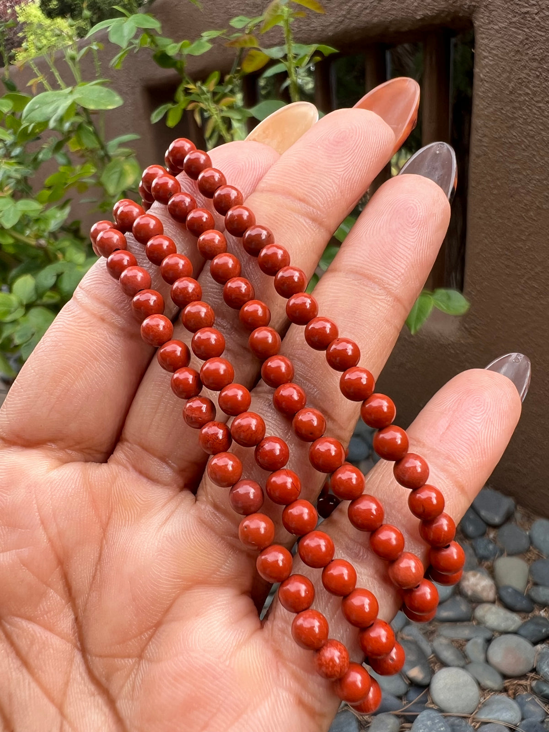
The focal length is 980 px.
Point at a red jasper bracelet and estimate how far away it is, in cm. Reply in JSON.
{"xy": [287, 406], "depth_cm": 15.2}
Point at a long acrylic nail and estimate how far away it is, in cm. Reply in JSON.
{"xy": [395, 106], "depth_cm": 17.2}
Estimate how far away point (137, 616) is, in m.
0.15
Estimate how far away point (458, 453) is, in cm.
15.6
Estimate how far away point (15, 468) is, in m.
0.16
